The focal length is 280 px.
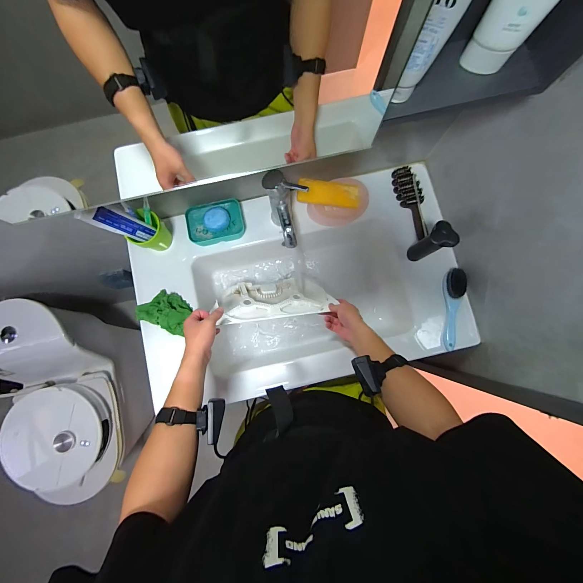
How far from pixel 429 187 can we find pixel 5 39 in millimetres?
1745

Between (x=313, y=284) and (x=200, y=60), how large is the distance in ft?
1.754

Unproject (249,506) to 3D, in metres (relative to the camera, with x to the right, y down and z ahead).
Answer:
(-0.045, 0.229, 0.296)

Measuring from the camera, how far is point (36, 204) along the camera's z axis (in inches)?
39.60

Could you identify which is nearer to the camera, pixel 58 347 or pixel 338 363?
pixel 338 363

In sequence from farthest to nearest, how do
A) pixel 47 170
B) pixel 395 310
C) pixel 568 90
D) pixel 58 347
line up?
pixel 47 170
pixel 58 347
pixel 395 310
pixel 568 90

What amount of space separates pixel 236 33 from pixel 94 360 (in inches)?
43.99

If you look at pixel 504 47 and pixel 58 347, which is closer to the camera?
pixel 504 47

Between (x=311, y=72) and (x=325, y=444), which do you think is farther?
(x=311, y=72)

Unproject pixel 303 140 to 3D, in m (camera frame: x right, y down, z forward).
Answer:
(0.028, -0.359, 0.659)

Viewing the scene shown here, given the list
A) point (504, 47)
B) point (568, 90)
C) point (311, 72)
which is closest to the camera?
point (504, 47)

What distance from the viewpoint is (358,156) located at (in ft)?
2.230

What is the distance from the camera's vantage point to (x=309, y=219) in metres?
0.707

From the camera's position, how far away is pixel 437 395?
0.458 m

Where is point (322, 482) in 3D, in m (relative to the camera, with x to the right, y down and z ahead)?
(0.033, 0.208, 0.303)

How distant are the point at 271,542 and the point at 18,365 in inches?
44.85

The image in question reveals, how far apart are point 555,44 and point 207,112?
2.108 feet

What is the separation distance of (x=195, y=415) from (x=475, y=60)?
0.654 metres

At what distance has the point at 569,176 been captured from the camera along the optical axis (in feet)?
1.282

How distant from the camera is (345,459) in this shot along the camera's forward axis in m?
0.338

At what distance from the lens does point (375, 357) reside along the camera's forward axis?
52.9 centimetres

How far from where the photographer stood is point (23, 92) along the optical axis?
126.2 cm

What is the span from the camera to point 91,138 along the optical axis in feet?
4.888
